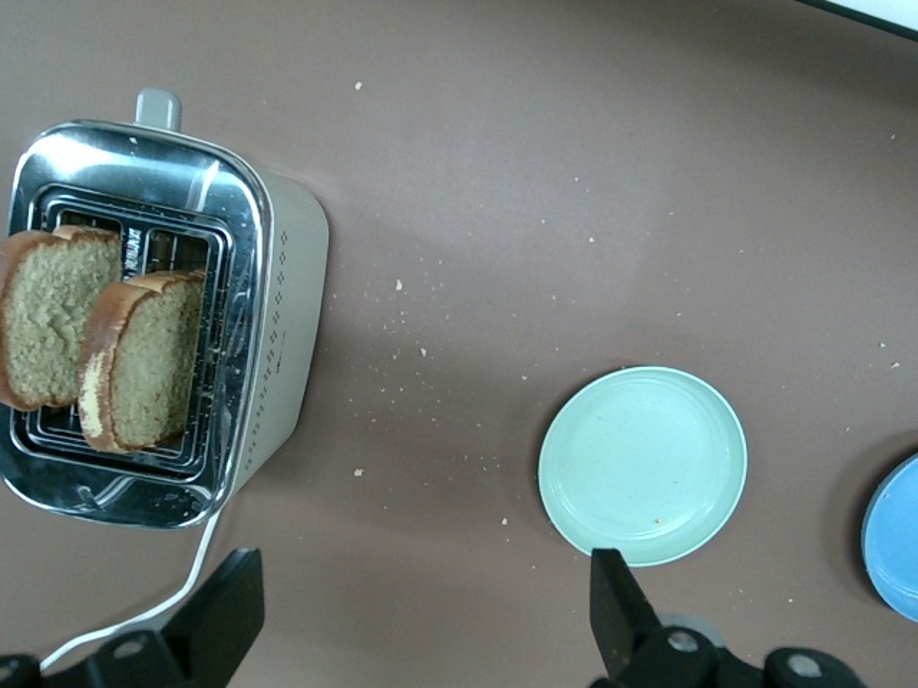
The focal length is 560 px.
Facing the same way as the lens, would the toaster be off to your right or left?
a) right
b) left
b

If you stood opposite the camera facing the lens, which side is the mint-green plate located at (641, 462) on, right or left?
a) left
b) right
a

